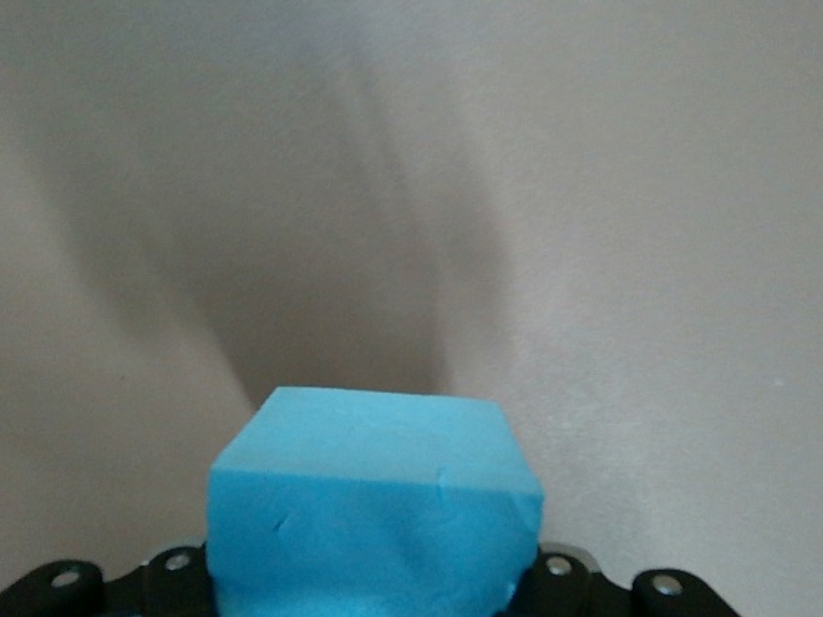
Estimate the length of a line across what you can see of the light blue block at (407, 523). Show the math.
True size ≈ 6.1 cm
Edges: (208, 523), (539, 523)
Size in the image = 539 - 208 = 331 px
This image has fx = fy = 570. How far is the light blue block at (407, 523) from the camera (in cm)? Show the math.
Depth = focal length · true size / size in the image = 570 · 6.1 / 331 = 10.5 cm
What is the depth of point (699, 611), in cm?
9.8
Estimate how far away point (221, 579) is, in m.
0.106
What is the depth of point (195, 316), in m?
0.202
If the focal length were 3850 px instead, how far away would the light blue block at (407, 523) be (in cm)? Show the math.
Depth = focal length · true size / size in the image = 3850 · 6.1 / 331 = 71.0 cm
